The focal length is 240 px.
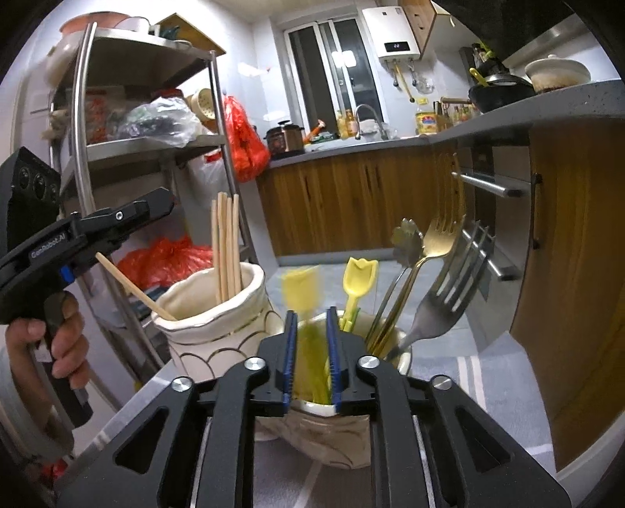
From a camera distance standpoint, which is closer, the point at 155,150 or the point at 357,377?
the point at 357,377

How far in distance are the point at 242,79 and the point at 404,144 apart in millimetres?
1295

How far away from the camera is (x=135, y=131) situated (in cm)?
41.5

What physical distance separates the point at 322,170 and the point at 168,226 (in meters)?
1.006

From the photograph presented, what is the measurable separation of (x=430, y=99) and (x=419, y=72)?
0.252 meters

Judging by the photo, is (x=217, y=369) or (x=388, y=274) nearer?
(x=217, y=369)

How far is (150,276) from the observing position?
0.531 metres

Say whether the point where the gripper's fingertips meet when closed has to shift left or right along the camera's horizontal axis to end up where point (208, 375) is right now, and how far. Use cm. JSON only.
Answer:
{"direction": "left", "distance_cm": 6.1}

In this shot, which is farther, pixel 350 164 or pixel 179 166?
pixel 350 164

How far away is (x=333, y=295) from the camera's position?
1332 millimetres

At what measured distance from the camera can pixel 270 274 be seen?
5.721ft

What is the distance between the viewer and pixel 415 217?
4.623 ft

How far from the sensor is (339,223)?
156.9 centimetres

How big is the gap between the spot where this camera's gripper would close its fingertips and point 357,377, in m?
0.057

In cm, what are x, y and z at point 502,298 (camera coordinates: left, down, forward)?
(-52.3, 11.2, 50.9)

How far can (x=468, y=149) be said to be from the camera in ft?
2.133

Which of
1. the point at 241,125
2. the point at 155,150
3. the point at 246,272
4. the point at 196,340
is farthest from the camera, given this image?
the point at 241,125

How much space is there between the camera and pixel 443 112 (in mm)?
1339

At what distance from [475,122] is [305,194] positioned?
1187 mm

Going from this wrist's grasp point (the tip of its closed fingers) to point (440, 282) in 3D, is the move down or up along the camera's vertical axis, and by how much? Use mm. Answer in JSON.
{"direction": "up", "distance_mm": 25}

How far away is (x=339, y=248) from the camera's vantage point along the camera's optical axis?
1.646 m

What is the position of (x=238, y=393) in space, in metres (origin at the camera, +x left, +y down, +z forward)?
(0.023, 0.041, 0.062)

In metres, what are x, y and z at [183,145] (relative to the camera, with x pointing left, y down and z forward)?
(0.363, -0.314, 0.545)

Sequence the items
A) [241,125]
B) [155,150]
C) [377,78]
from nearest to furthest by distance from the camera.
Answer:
[155,150] < [241,125] < [377,78]

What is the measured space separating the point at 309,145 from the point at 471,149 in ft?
4.987

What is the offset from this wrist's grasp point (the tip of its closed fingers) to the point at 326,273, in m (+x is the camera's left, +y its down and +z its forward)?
(-0.084, 0.063, 1.472)

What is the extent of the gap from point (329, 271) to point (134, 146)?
4.457 ft
